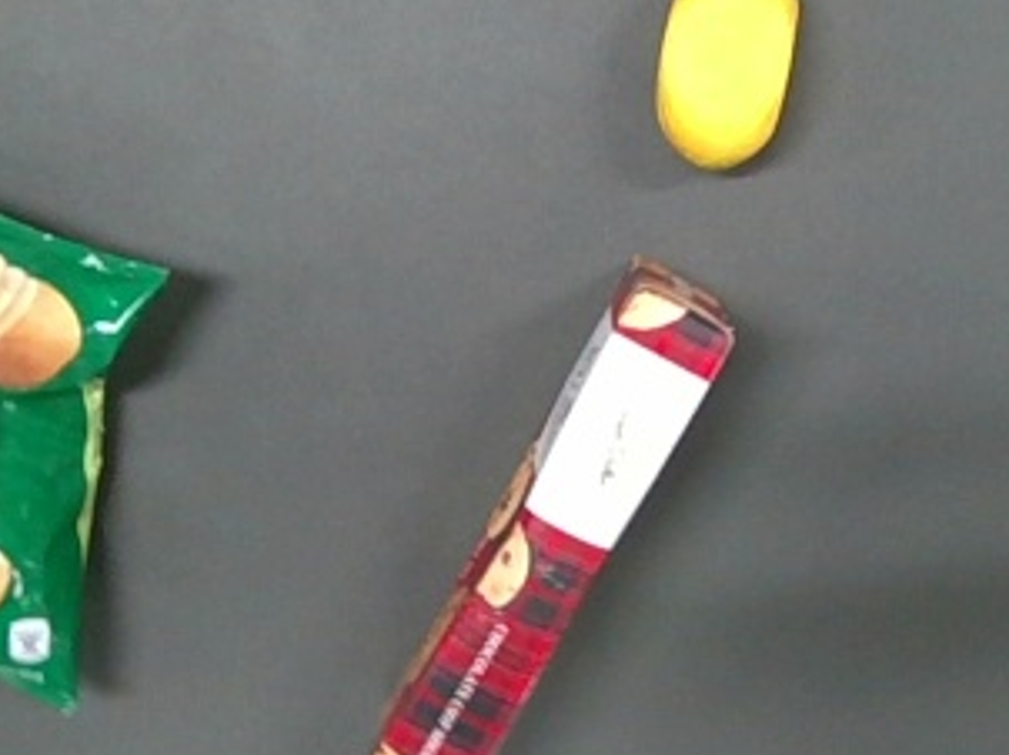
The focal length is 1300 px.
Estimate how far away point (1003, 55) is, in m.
0.518
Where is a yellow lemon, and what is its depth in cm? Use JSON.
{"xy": [730, 48], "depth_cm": 45.8}
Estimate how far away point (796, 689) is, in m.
0.594
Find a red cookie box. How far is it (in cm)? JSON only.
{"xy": [546, 546], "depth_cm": 49.1}
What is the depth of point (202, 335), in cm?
55.3
